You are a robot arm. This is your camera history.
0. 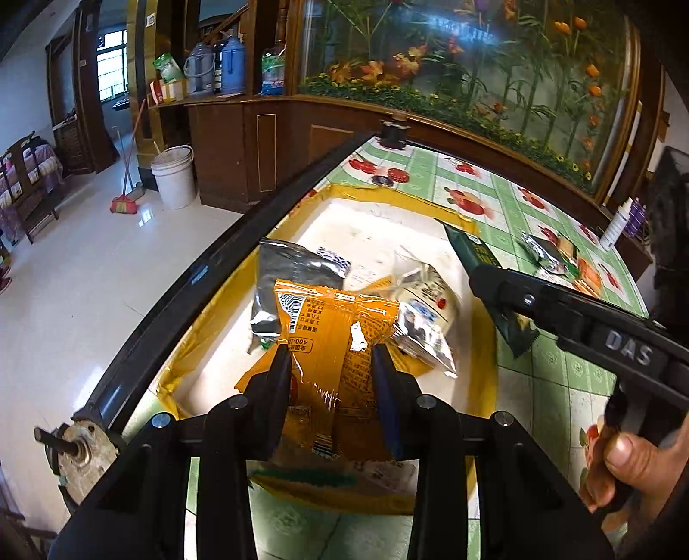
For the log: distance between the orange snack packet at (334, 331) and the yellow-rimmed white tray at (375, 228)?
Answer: about 8.5 inches
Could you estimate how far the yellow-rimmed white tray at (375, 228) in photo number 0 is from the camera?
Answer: about 12.0 inches
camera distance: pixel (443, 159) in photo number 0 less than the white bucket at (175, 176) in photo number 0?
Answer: yes
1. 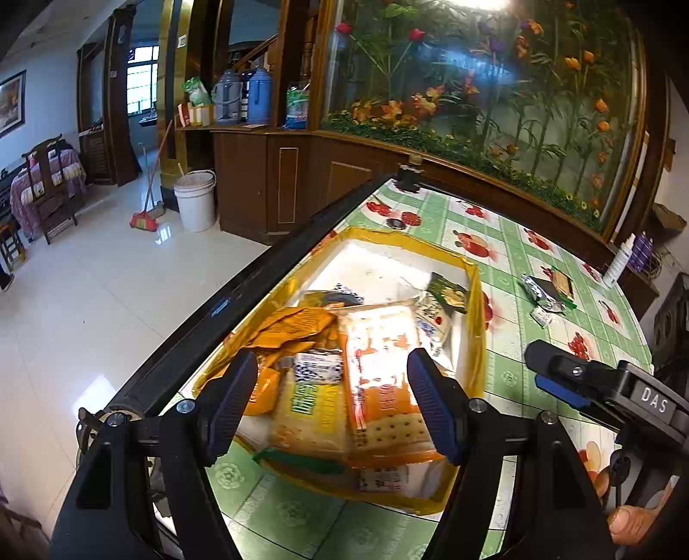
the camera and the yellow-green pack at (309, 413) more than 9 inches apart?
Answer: no
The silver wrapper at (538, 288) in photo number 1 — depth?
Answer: about 12.5 inches
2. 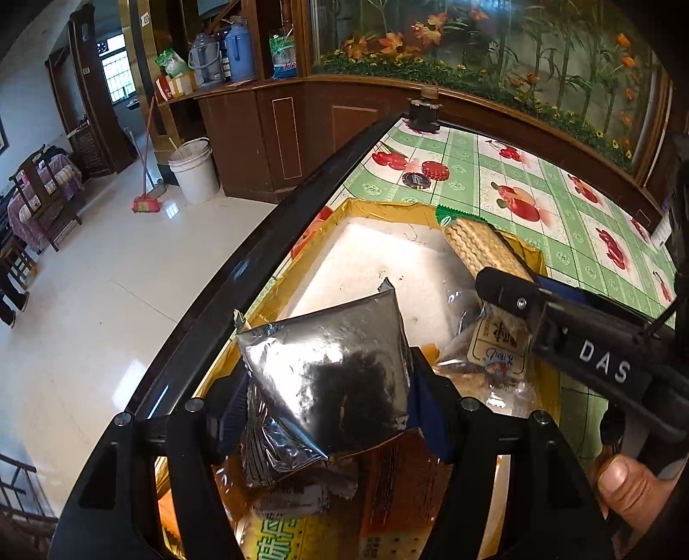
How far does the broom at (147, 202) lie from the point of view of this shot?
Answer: about 62.5 inches
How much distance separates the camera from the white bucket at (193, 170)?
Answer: about 55.4 inches
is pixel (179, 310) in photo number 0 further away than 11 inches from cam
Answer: no
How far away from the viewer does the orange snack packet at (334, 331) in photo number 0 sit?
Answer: about 4.4 inches
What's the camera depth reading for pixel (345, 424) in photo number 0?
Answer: about 3.8 inches
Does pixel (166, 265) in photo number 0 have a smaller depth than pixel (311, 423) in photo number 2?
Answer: no
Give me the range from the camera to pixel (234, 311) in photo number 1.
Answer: about 10.0 inches
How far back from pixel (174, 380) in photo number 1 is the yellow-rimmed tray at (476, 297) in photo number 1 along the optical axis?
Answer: about 3.3 inches
